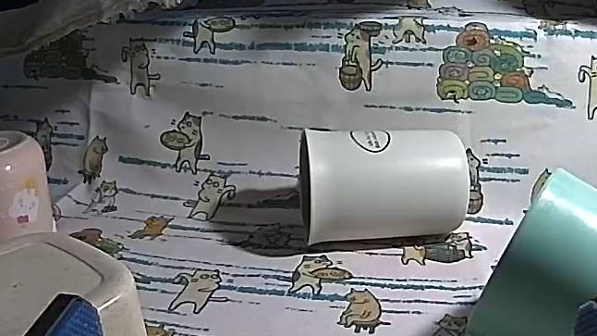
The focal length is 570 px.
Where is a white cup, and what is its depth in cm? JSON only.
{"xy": [363, 182], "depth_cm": 36.5}
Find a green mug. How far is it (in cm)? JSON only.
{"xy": [578, 245], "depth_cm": 21.6}
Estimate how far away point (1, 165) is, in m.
0.297
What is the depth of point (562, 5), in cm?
49.5
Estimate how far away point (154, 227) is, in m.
0.420
